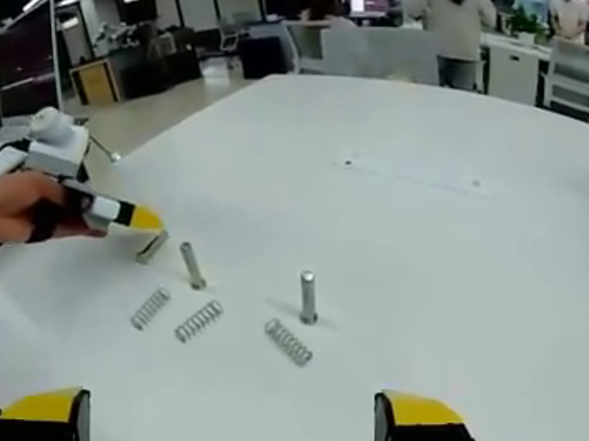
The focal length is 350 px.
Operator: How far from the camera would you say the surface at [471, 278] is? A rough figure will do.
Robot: Measured from the camera, the surface at [471, 278] is 0.36 metres away.
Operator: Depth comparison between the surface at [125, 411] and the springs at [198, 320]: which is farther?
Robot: In this photo, of the surface at [125, 411] and the springs at [198, 320], the more distant one is the springs at [198, 320].
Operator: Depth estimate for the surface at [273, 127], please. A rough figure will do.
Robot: The estimated depth of the surface at [273, 127] from the camera is 0.76 metres.
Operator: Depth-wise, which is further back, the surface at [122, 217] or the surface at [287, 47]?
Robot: Between the surface at [122, 217] and the surface at [287, 47], the object deeper in the scene is the surface at [287, 47].
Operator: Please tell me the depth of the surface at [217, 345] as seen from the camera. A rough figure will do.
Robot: The depth of the surface at [217, 345] is 0.31 metres.
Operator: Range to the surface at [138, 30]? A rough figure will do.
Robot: In camera coordinates, the surface at [138, 30] has a depth of 4.37 metres.
